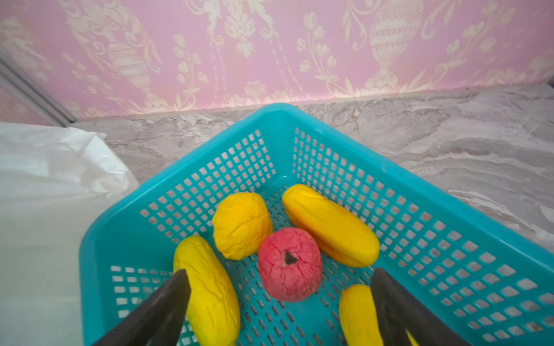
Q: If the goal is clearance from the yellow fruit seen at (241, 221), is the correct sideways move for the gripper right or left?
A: right
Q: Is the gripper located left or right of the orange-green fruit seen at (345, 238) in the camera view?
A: left
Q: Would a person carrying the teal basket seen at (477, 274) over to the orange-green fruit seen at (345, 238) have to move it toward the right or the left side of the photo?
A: left
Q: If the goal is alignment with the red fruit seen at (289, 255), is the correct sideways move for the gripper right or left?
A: right
